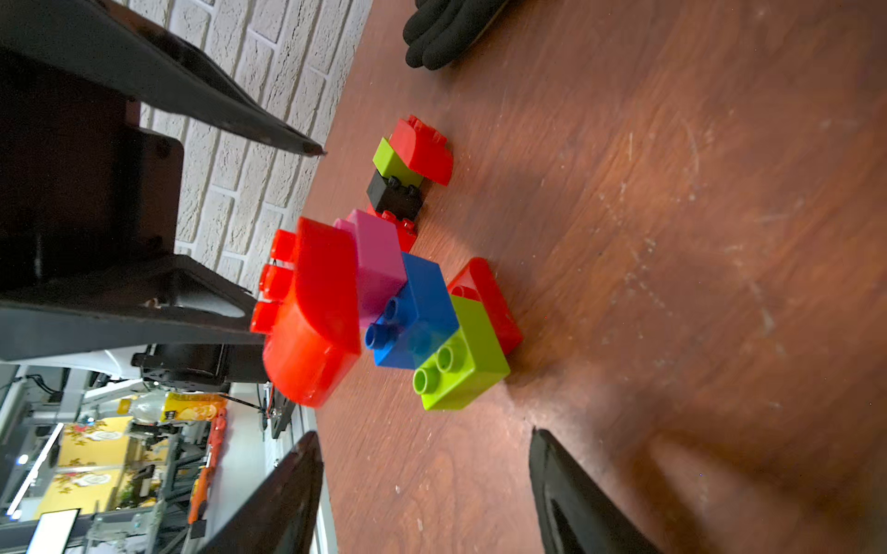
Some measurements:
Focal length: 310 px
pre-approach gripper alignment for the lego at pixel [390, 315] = 0.6 inches left / 0.9 inches up
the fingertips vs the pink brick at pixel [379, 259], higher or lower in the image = lower
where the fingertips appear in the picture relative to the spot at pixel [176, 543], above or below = above
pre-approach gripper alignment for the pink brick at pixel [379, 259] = 0.7 inches left / 1.7 inches up
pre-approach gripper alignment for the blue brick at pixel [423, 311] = 0.1 inches left / 1.1 inches up
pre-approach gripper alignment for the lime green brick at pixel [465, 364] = 0.5 inches right / 0.5 inches up
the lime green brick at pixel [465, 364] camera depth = 4.3 inches
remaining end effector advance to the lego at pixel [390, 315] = 1.3 inches
